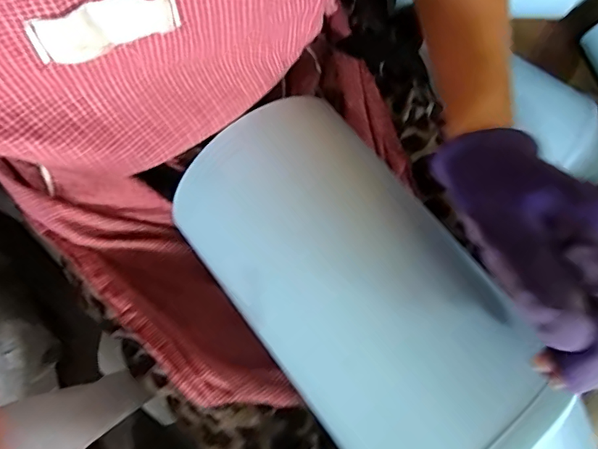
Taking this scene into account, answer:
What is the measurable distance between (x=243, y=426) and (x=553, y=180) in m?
0.283

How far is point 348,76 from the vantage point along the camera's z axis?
1.354 feet

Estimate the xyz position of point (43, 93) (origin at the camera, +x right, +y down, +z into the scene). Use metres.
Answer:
(-0.120, -0.063, 0.246)

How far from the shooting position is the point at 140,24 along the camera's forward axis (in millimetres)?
230

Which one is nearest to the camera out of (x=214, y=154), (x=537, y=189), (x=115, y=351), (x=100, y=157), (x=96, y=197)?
(x=537, y=189)

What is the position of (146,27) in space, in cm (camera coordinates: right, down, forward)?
(-7.0, -9.3, 23.4)

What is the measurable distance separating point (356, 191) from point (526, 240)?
144mm

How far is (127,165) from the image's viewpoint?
0.966 feet

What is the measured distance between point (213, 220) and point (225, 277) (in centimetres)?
4.2

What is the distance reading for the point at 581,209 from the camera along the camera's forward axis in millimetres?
202

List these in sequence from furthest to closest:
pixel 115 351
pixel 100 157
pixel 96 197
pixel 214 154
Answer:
pixel 115 351
pixel 96 197
pixel 214 154
pixel 100 157

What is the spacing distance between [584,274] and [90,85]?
25.8cm

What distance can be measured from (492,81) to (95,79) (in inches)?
9.09

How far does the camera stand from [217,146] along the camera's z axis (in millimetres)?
341

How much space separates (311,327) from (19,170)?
270 millimetres

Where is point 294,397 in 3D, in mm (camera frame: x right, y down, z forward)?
(-1, 125, 354)

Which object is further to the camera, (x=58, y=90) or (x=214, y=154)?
(x=214, y=154)

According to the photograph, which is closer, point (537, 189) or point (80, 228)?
point (537, 189)

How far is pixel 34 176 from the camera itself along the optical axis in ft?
1.351

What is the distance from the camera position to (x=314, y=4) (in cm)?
28.1

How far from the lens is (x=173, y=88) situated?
0.973 ft

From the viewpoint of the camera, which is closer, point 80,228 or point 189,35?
point 189,35

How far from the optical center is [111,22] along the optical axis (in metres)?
0.224
